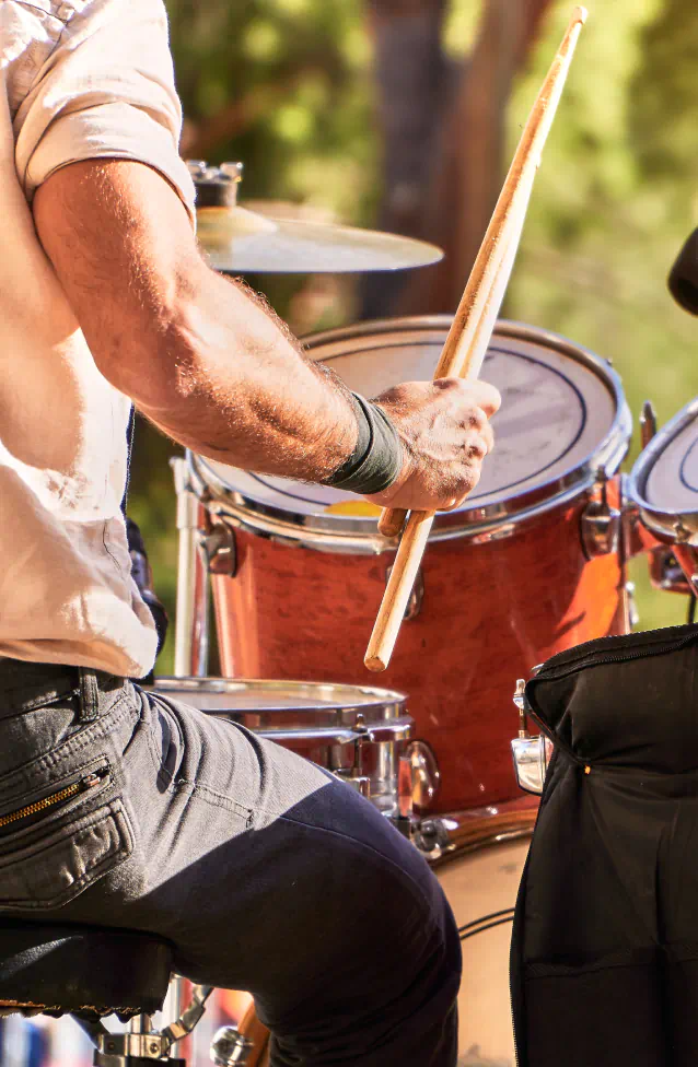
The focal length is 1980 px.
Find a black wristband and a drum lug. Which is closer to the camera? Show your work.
Black wristband: pixel (370, 453), depth ~ 114.6 cm
Drum lug: pixel (600, 522), depth ~ 176.6 cm
Depths: 114.6 < 176.6
Closer: black wristband
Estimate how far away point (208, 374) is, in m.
1.055
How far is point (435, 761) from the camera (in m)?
1.730
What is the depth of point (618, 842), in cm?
109.9
